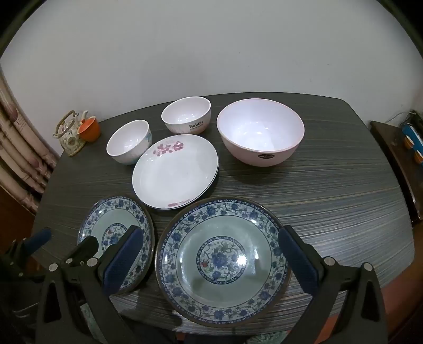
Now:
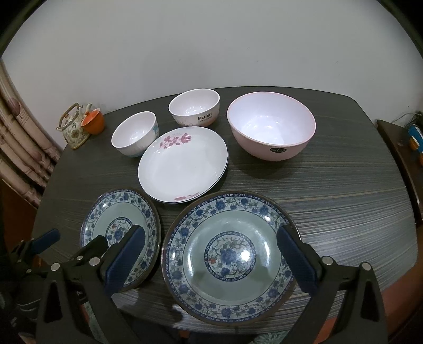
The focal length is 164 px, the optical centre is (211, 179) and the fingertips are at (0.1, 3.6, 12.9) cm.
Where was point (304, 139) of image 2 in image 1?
[293, 144]
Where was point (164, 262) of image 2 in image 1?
[157, 266]
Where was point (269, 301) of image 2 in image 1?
[260, 303]
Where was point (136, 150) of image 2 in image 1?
[130, 158]
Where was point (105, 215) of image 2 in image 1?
[101, 221]
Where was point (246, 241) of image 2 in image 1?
[236, 245]
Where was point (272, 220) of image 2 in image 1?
[261, 224]
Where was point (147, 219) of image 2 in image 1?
[141, 225]
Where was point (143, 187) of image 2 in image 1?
[137, 194]
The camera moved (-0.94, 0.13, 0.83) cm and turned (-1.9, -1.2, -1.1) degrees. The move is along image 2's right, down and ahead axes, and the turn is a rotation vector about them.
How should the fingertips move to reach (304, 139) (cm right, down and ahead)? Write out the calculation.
In image 1: (293, 144)
Lens distortion: too large to triangulate
Estimated depth: about 23.2 cm
Right of the camera: about 15.3 cm
Down from the camera: about -6.6 cm
Offset = (right, down, depth) - fingertips = (15.3, -6.6, 23.2) - (0.1, 3.6, 12.9) = (15.2, -10.2, 10.3) cm
Would the fingertips close on that exact spot? no
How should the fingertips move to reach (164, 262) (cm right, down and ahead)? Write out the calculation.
In image 1: (157, 266)
Lens distortion: too large to triangulate
Estimated depth: about 19.8 cm
Right of the camera: about -6.6 cm
Down from the camera: about 11.5 cm
Offset = (right, down, depth) - fingertips = (-6.6, 11.5, 19.8) - (0.1, 3.6, 12.9) = (-6.7, 7.9, 6.9) cm
Would the fingertips close on that exact spot? no
